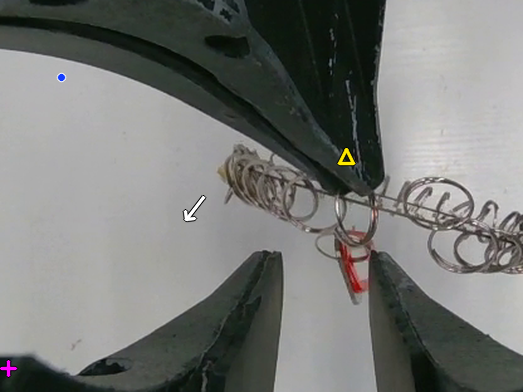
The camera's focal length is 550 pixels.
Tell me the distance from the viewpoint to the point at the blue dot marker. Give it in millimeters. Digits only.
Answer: 480
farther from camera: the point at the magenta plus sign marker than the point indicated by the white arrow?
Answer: No.
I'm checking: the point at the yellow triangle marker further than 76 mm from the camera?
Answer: Yes.
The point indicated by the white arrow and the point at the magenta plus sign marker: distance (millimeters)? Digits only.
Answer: 404
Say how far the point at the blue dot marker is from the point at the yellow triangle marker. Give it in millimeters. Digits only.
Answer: 388
